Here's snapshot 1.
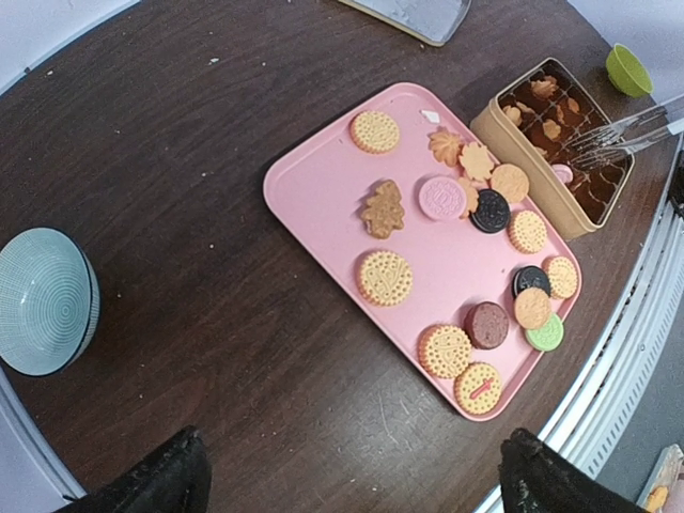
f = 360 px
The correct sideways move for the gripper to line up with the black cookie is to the right.
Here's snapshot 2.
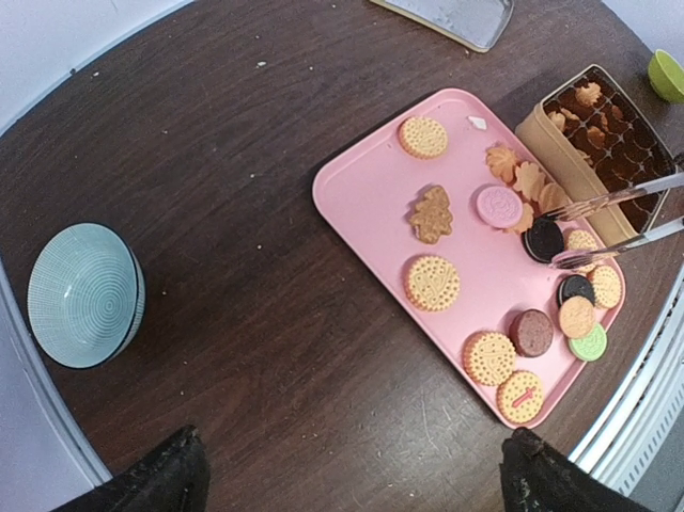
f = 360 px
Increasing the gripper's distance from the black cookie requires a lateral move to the left.
